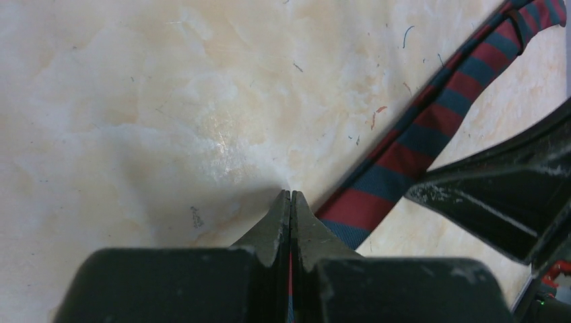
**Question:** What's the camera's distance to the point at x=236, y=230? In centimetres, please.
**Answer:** 14.0 cm

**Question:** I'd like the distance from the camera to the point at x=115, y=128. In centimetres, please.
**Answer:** 10.8 cm

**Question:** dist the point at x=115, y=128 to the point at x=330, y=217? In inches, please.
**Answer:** 4.5 in

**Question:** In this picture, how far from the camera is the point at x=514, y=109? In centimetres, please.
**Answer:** 34.1 cm

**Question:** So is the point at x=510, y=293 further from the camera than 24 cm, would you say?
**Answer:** Yes

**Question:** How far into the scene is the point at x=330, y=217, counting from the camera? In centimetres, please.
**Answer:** 16.7 cm

